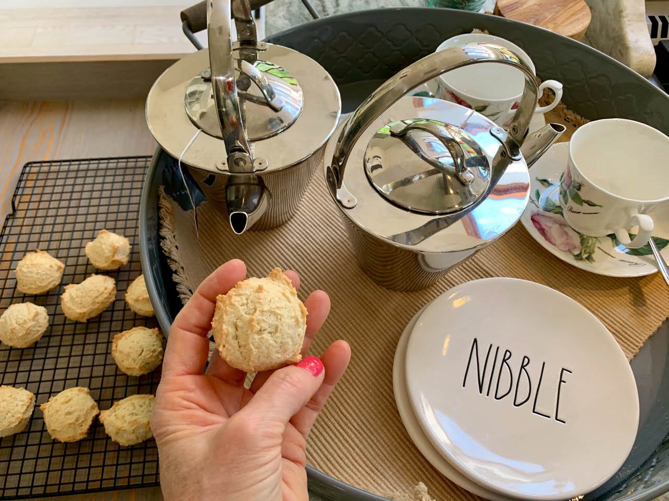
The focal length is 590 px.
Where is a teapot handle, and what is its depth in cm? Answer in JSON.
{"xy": [420, 78], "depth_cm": 33.7}
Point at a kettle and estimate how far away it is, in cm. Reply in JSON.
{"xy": [432, 171], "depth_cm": 39.3}
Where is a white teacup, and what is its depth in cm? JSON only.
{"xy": [489, 83], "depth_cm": 56.3}
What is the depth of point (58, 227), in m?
0.618
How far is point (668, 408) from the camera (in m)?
0.423
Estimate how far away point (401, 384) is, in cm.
41.5
